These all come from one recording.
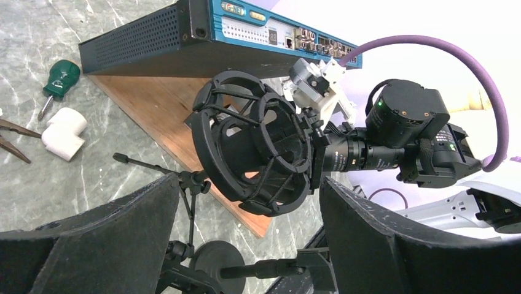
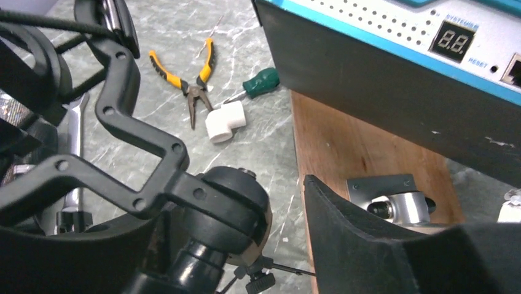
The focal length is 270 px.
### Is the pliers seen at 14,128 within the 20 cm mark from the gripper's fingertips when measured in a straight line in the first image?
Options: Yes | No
No

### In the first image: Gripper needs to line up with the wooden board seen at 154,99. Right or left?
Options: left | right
left

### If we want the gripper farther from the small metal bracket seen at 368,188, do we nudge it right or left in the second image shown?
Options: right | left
left

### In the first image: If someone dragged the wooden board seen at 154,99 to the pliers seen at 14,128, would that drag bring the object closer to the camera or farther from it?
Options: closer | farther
closer

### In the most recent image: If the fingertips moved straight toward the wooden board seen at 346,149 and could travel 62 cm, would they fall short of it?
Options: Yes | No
No

